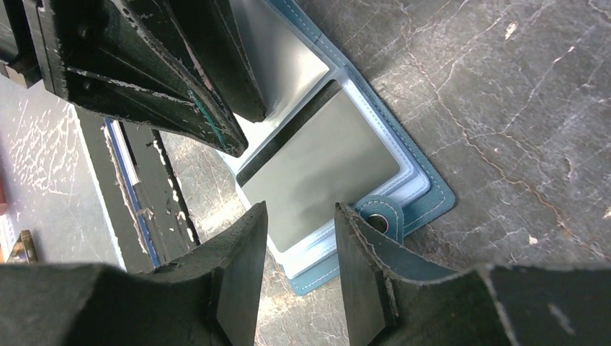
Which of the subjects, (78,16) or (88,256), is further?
(88,256)

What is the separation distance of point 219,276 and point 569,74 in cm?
13.1

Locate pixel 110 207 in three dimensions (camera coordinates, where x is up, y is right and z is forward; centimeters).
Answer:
(-3.4, -19.4, 31.0)

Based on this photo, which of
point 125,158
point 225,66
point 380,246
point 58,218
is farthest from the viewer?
point 58,218

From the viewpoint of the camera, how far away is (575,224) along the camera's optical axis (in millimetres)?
110

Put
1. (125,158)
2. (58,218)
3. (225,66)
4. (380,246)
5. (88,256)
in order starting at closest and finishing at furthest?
(380,246)
(225,66)
(125,158)
(88,256)
(58,218)

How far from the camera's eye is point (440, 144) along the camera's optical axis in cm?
13.4

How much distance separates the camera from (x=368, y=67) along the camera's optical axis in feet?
0.491

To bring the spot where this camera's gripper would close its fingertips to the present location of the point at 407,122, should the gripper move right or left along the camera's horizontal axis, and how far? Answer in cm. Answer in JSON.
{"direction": "right", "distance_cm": 4.9}

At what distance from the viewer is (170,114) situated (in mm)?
149

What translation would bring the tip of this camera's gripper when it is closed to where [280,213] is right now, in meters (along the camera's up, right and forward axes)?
(-0.006, -0.012, 0.030)

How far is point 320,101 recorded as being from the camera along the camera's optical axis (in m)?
0.159

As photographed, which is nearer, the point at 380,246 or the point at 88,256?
the point at 380,246

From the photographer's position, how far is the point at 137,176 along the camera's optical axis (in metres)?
0.281

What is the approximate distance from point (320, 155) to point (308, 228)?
4.1 centimetres

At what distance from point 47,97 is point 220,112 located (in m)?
0.388

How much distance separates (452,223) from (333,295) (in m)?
0.076

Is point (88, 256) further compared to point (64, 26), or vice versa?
point (88, 256)

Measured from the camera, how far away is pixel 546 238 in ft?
0.377

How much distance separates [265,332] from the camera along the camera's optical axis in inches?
8.00

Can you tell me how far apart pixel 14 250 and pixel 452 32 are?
643mm

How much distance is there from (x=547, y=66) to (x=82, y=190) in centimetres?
41.7

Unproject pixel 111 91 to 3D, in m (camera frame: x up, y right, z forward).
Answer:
(0.038, -0.089, 0.142)

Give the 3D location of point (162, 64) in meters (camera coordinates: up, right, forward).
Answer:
(0.045, -0.058, 0.126)

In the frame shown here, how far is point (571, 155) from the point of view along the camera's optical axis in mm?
109

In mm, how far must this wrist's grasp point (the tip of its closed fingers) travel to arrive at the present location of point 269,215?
40

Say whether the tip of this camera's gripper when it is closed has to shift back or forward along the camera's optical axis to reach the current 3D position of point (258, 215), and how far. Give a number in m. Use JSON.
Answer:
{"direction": "back", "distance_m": 0.028}
